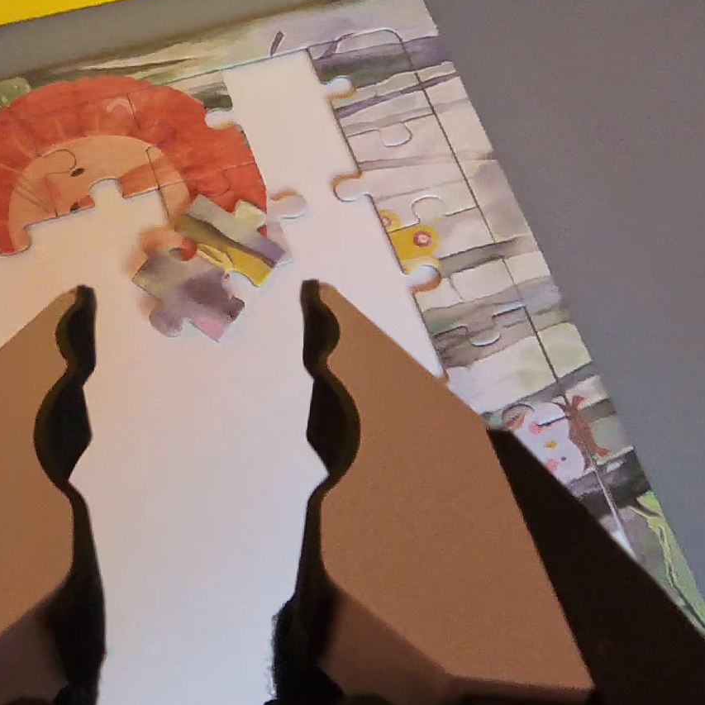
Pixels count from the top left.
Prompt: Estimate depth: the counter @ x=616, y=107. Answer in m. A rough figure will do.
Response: 0.24 meters

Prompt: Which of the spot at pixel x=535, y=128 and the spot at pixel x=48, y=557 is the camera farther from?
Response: the spot at pixel x=535, y=128

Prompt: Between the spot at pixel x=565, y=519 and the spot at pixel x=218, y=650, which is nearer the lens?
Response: the spot at pixel x=565, y=519

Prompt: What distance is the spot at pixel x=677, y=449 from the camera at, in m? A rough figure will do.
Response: 0.22 meters

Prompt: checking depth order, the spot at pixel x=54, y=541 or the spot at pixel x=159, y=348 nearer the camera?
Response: the spot at pixel x=54, y=541

